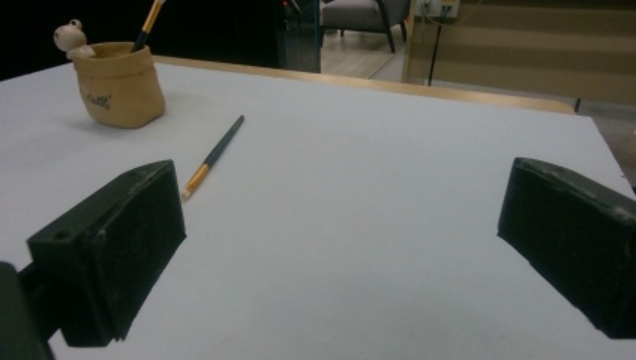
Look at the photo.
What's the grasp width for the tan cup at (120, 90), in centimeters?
8.1

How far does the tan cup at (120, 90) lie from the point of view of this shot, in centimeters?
33.7

